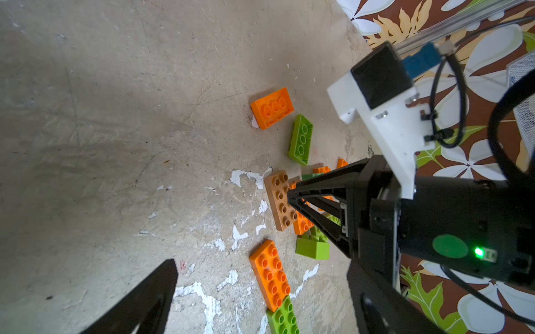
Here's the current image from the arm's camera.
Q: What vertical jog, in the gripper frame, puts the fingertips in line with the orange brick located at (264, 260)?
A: 90 millimetres down.
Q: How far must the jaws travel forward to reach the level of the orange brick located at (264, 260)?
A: Approximately 74 millimetres.
